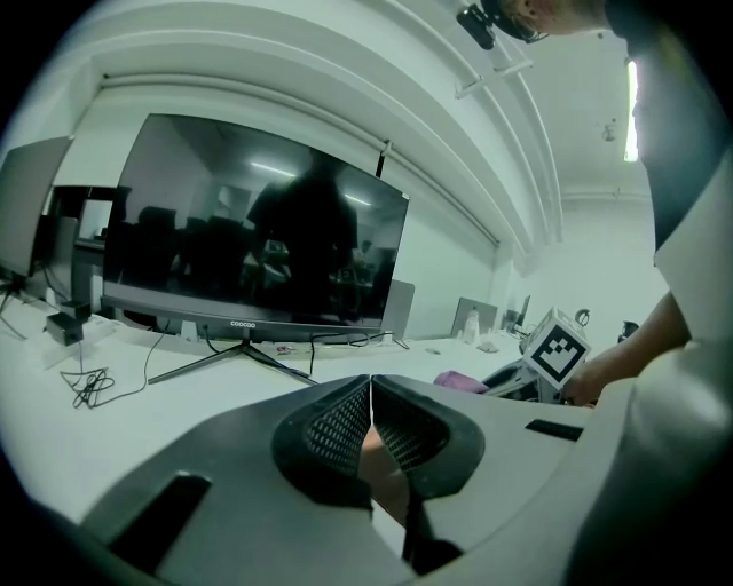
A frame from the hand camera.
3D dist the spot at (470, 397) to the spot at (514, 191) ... 209cm.
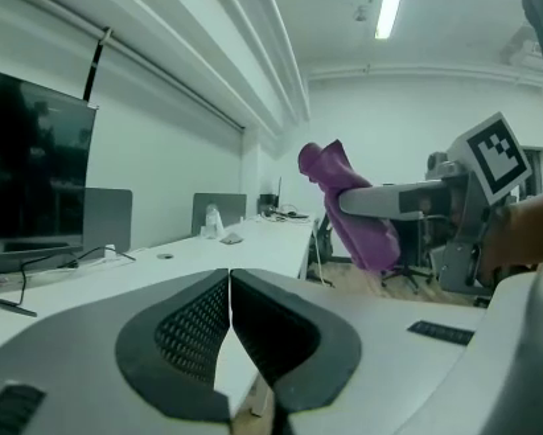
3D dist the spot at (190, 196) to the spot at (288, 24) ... 238cm.
